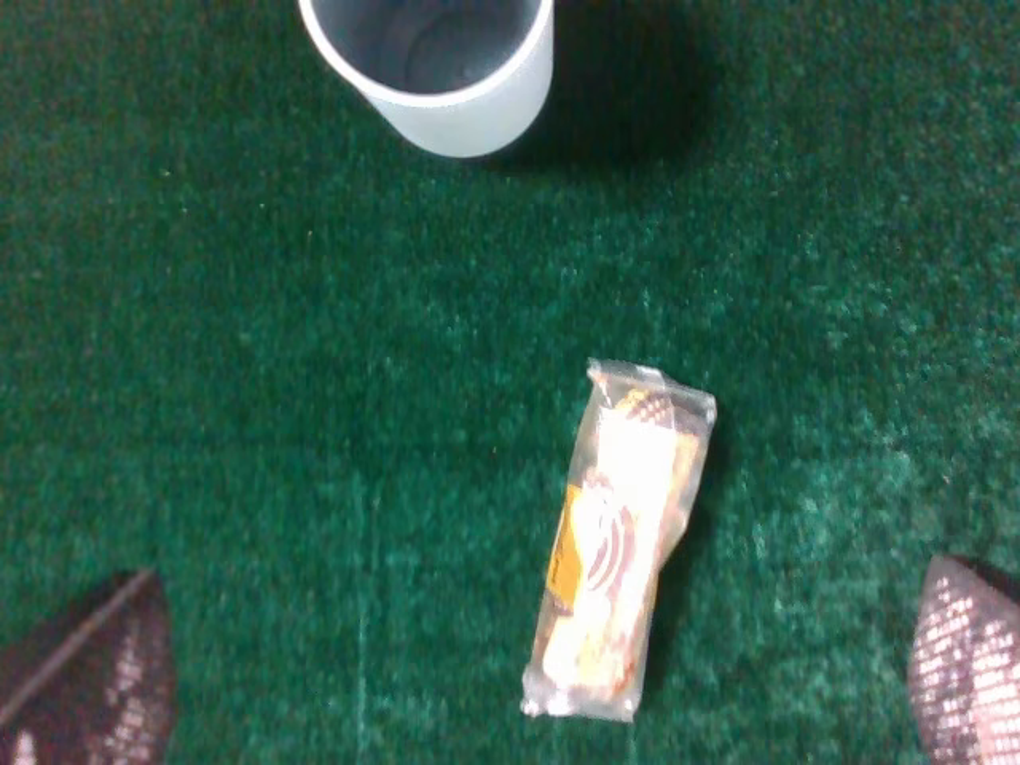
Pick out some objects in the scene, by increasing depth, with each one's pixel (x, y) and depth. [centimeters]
wrapped snack bar: [636, 464]; 34.7 cm
white cup: [455, 78]; 37.6 cm

